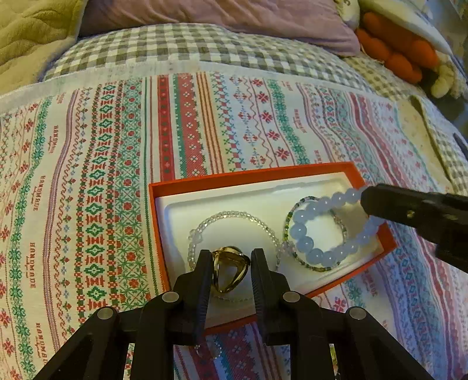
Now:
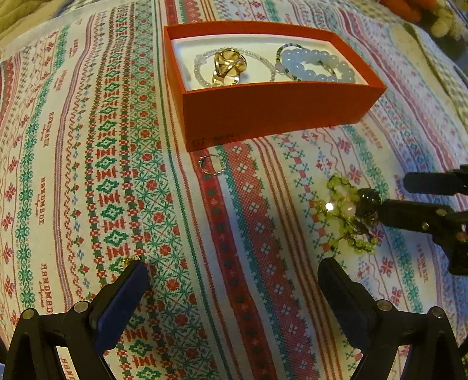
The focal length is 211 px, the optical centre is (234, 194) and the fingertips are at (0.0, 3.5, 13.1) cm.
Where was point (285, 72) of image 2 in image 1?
[291, 255]
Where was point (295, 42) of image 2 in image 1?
[307, 191]
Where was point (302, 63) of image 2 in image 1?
[312, 222]
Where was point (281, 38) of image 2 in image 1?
[292, 182]
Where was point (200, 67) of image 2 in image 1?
[195, 249]
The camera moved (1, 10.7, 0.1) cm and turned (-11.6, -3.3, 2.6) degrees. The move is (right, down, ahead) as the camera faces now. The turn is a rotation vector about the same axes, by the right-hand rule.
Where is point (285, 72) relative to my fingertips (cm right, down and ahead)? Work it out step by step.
Same point in image 1: (291, 255)
Lens distortion: too large to triangulate
Depth by eye ≈ 14.4 cm
Right of the camera ≈ 4.1 cm
Down from the camera ≈ -9.7 cm
From the fingertips = (right, down, depth) - fingertips = (4.1, -9.7, 14.4) - (0.0, 3.5, 13.1) = (4.1, -13.2, 1.3) cm
Between the fingers? no
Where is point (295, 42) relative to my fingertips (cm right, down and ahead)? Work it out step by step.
Same point in image 1: (307, 191)
Lens distortion: too large to triangulate
Depth by eye ≈ 16.5 cm
Right of the camera ≈ 6.2 cm
Down from the camera ≈ -15.3 cm
From the fingertips = (right, down, depth) - fingertips = (6.2, -15.3, 16.5) - (0.0, 3.5, 13.1) = (6.2, -18.8, 3.4) cm
Between the fingers? no
